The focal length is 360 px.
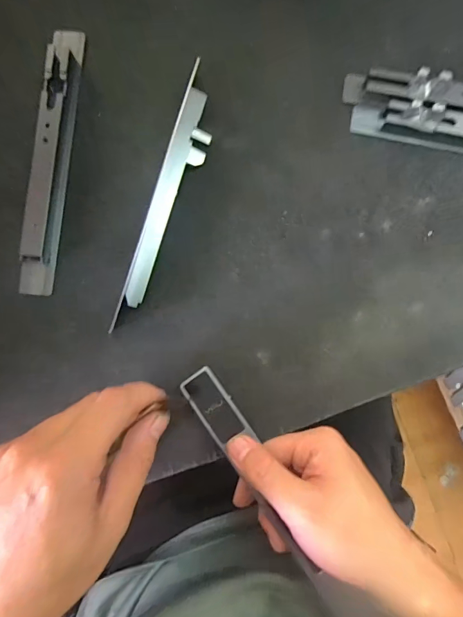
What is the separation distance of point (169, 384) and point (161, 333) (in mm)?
39

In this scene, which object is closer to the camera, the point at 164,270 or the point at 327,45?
the point at 164,270

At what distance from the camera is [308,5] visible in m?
0.317

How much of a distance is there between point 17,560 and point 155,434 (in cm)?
8.9

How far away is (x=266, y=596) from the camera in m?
0.292

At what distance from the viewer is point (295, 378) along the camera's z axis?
0.943ft

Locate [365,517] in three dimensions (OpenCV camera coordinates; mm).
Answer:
(82, 127, 222)

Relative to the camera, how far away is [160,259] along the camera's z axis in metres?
0.279

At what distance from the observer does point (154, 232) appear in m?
0.276

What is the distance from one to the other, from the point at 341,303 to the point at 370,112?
0.157 m

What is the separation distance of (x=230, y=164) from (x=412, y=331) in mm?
198

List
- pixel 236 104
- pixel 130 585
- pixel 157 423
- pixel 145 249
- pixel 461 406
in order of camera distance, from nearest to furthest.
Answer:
1. pixel 157 423
2. pixel 145 249
3. pixel 236 104
4. pixel 130 585
5. pixel 461 406

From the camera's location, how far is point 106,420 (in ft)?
0.634

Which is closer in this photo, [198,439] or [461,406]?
[198,439]

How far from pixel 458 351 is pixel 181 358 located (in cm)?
21.8

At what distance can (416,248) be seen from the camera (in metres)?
0.295

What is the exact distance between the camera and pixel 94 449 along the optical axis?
7.41 inches

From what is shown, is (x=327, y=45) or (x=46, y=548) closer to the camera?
(x=46, y=548)

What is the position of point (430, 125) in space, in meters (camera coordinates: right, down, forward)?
(0.158, -0.145, 0.289)

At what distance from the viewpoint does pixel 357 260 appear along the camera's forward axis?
11.52 inches

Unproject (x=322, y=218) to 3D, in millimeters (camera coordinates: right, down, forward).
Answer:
(74, -73, 298)

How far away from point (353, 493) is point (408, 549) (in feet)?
0.141

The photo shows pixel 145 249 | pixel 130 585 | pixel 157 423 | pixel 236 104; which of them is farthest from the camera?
pixel 130 585
